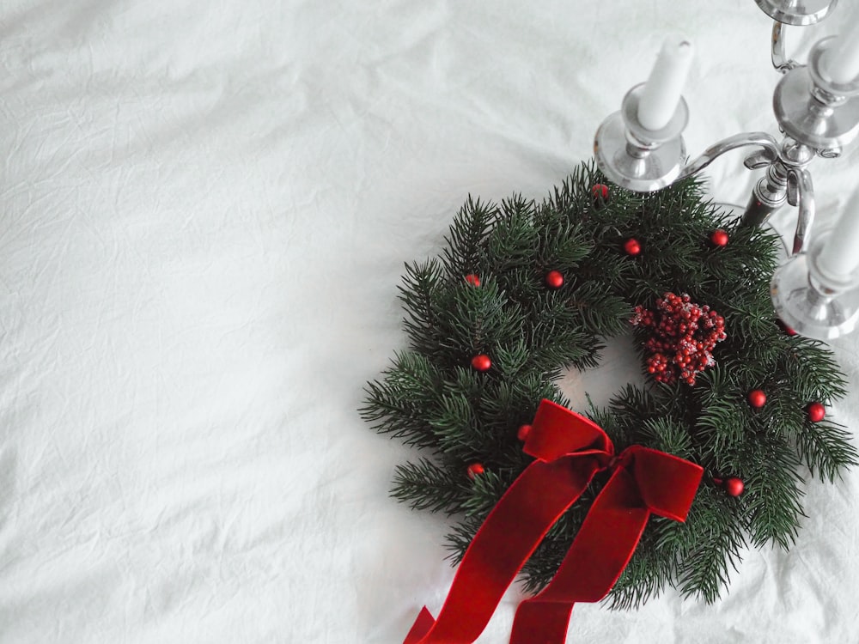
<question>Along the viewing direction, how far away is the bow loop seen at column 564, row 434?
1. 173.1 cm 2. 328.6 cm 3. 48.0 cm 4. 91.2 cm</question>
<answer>4</answer>
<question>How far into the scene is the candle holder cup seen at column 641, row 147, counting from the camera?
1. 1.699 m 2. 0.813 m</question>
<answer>2</answer>
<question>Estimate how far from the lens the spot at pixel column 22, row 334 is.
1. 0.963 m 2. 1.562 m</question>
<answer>1</answer>
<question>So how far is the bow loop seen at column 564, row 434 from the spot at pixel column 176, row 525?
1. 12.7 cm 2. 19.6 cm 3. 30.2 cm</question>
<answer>3</answer>
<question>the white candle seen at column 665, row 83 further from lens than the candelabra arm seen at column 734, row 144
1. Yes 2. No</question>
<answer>2</answer>
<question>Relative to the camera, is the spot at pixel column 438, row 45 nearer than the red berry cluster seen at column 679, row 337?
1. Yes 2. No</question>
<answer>2</answer>
